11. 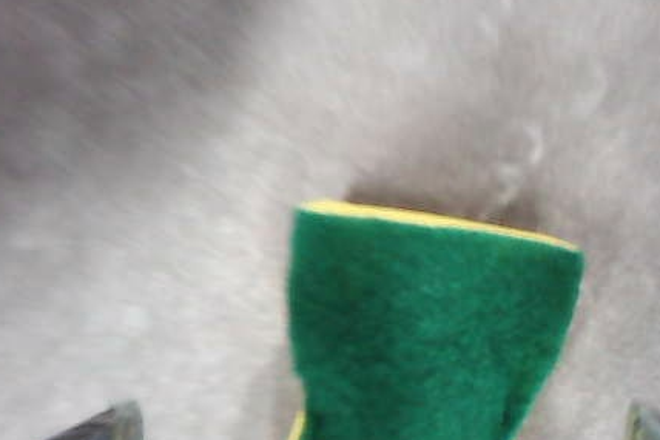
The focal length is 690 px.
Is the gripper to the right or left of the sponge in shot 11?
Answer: left
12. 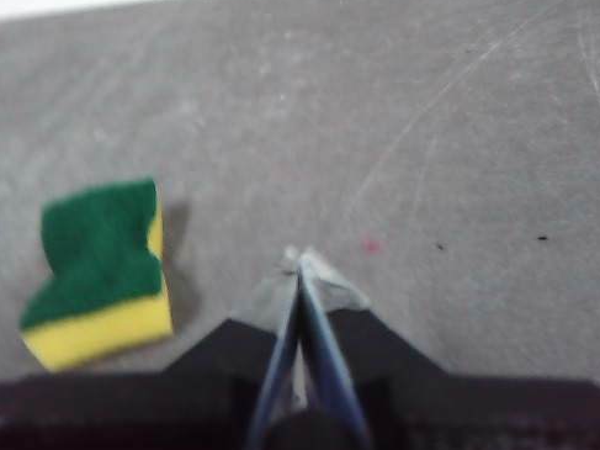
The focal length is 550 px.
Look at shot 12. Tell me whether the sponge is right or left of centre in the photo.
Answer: left
